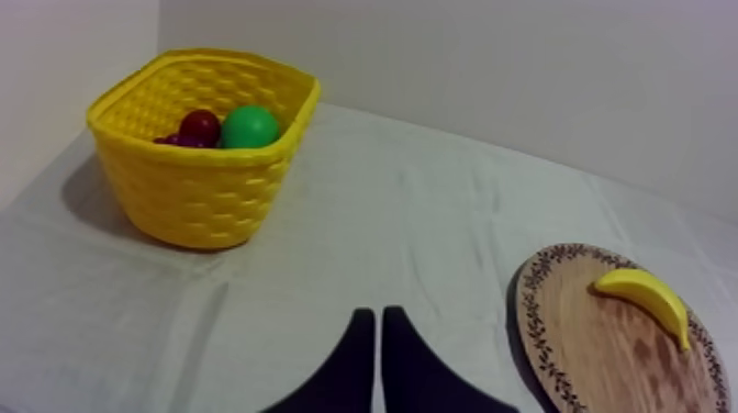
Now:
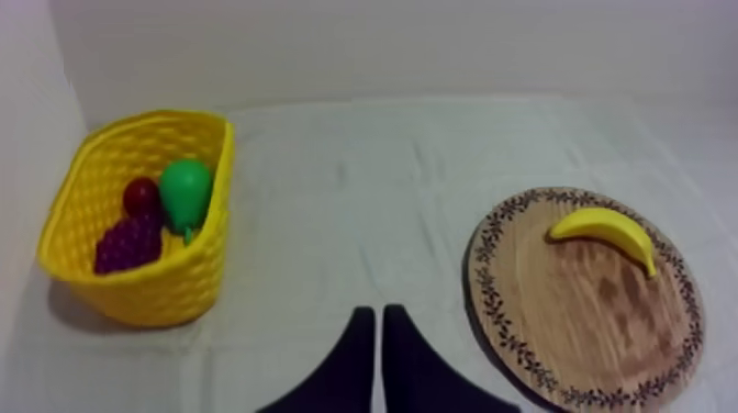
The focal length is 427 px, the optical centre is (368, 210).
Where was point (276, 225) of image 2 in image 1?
[328, 201]
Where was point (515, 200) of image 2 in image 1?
[565, 248]
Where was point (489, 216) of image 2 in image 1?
[539, 253]
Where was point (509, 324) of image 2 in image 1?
[549, 351]
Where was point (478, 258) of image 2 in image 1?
[526, 284]
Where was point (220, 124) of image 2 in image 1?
[308, 82]
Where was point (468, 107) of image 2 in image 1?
[529, 166]
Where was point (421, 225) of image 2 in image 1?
[473, 243]
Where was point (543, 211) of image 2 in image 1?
[588, 265]
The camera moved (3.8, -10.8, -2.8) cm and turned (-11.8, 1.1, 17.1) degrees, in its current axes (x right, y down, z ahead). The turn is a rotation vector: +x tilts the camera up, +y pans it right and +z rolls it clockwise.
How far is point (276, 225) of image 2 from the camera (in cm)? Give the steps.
Match in image 1: (328, 201)
Lens distortion: small
Corrected for the turn = (328, 201) rotated by (11.8, -1.1, -17.1) degrees = (305, 126)
Parallax in y = 126 - 225 = -99 px
Pixels from centre = 126 - 210 = -84 px
Depth = (focal length · move down - pixels from centre · move ahead) / parallax = (427 · (-10.8) - (-84) · (-2.8)) / (-99) = (-4611.6 - 235.2) / (-99) = -4846.8 / (-99) = 49.0 cm
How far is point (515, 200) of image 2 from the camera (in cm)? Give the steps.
Match in image 1: (565, 248)
Lens distortion: too large to triangulate
Depth by eye ≈ 49.9 cm
